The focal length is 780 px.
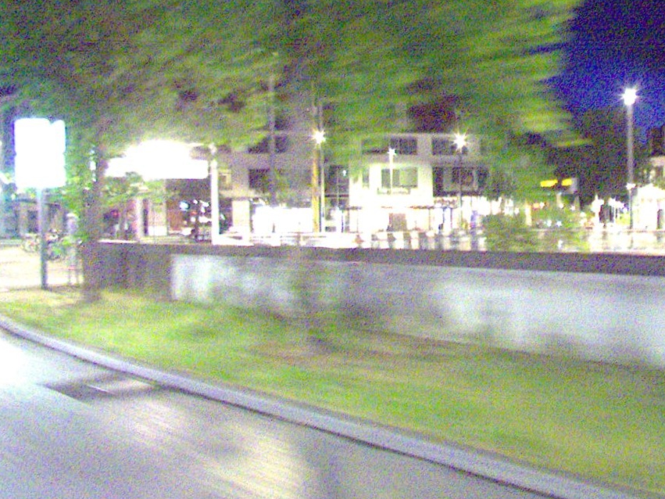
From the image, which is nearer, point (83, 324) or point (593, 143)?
point (83, 324)

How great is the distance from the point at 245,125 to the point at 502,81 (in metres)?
9.09

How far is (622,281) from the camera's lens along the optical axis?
6.98 meters

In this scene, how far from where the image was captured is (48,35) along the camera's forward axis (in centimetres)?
1414

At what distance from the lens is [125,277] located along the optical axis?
1714 centimetres

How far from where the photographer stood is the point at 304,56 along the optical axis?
26.6 feet

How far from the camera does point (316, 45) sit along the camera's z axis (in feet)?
26.4

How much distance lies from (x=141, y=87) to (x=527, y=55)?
7.37m

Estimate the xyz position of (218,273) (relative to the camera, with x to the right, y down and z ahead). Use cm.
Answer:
(-181, 37, 1348)

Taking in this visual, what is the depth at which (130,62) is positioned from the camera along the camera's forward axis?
1325 centimetres

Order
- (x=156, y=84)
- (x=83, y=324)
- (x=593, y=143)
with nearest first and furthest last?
(x=83, y=324) < (x=156, y=84) < (x=593, y=143)

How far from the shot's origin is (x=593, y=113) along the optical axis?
5450 cm

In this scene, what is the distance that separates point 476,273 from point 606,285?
66.4 inches

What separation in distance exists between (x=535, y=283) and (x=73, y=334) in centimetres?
572

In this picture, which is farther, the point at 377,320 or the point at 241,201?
the point at 241,201

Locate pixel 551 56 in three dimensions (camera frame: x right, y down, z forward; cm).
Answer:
(236, -203, 811)

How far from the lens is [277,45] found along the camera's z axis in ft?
27.8

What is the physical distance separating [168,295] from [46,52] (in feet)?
14.3

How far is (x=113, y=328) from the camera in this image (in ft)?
33.2

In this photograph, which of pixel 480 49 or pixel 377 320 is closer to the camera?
pixel 480 49

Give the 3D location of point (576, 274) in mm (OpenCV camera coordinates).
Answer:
(2398, 245, 7411)

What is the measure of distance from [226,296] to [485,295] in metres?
5.13

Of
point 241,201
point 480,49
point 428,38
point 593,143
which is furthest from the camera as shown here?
point 241,201
